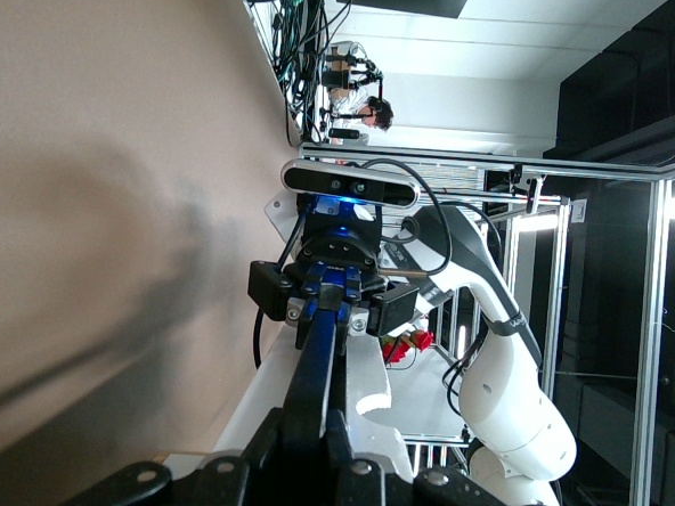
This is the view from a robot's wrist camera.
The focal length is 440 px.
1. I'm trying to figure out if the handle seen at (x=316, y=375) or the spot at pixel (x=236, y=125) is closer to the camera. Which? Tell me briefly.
The handle seen at (x=316, y=375), by the look of it.
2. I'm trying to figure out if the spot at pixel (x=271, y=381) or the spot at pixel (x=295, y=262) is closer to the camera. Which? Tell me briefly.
The spot at pixel (x=271, y=381), by the look of it.
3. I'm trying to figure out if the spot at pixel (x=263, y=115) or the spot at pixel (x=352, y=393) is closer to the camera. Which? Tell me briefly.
The spot at pixel (x=352, y=393), by the look of it.
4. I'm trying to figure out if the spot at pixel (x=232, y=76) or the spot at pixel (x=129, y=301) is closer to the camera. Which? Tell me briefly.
The spot at pixel (x=129, y=301), by the look of it.
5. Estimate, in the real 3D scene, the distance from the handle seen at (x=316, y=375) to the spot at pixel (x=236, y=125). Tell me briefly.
approx 516 millimeters
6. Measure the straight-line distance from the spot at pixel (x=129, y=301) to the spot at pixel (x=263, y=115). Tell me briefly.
Straight line: 551 millimeters.
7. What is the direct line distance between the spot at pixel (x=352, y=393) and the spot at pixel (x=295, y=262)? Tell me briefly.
Around 135 millimeters, point to point.
